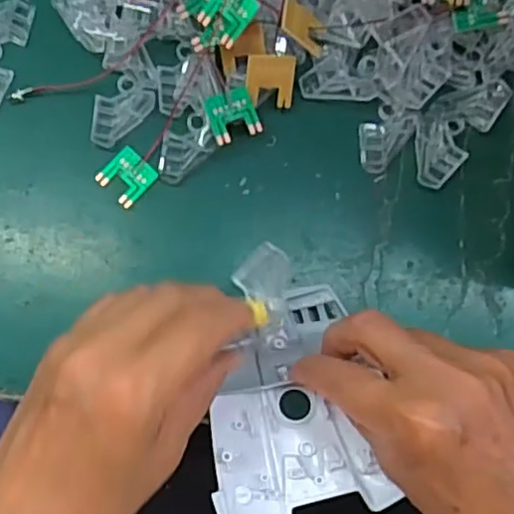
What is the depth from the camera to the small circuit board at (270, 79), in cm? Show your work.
Edge pixels: (278, 55), (279, 109)
True size across the line of sight ≈ 2.8 cm
Size in the image = √((279 − 278)² + (109 − 55)²) = 54 px
Focal length ≈ 640 px
Depth = focal length × true size ÷ size in the image = 640 × 2.8 ÷ 54 = 33.2 cm
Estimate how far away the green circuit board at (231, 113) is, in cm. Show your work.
Edge pixels: (235, 87), (253, 135)
True size across the line of sight ≈ 2.7 cm
Size in the image = √((253 − 235)² + (135 − 87)²) = 51 px
Depth = focal length × true size ÷ size in the image = 640 × 2.7 ÷ 51 = 33.9 cm
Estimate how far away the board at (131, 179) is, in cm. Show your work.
Edge pixels: (153, 167), (118, 203)
True size across the line of sight ≈ 2.7 cm
Size in the image = √((153 − 118)² + (203 − 167)²) = 50 px
Depth = focal length × true size ÷ size in the image = 640 × 2.7 ÷ 50 = 34.6 cm
